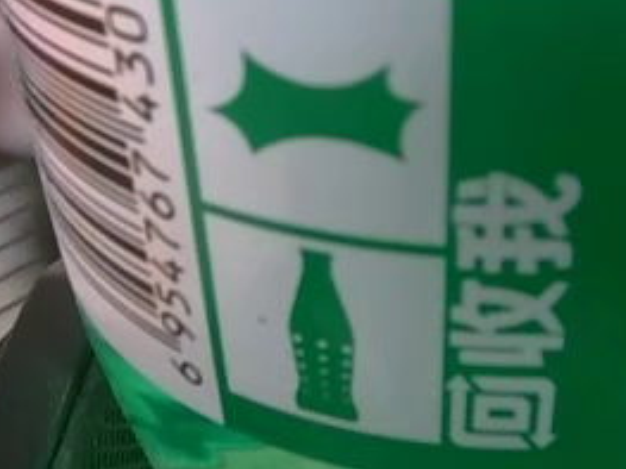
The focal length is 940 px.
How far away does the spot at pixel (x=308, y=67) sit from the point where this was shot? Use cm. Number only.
4.8
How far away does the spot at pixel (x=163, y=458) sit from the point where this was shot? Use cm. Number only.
6.7
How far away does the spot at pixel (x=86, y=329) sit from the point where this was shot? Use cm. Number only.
6.7
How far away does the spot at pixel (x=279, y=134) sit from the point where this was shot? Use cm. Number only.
5.1
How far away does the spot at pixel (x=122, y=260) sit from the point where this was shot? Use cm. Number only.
5.9
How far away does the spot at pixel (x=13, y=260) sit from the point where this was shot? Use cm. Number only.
31.7
